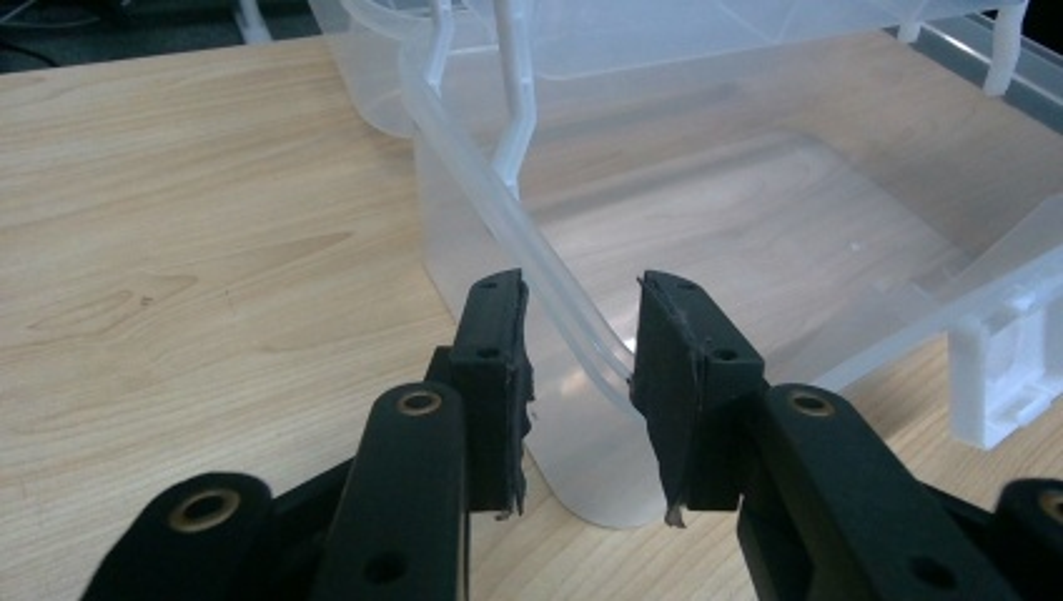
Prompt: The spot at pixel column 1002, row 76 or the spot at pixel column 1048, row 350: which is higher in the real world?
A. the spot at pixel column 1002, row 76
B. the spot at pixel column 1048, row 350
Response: A

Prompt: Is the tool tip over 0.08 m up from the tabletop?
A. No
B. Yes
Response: B

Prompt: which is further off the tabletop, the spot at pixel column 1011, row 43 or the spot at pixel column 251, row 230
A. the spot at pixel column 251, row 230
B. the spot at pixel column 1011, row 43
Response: B

